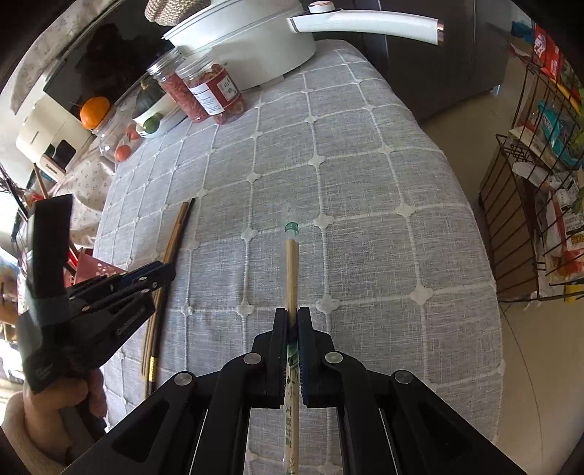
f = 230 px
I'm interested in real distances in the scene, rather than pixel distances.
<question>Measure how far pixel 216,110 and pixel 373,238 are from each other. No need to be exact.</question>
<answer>roughly 11 in</answer>
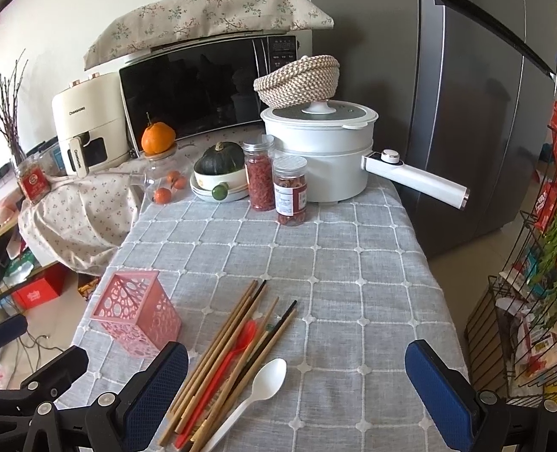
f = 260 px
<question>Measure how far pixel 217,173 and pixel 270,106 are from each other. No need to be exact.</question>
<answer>roughly 7 in</answer>
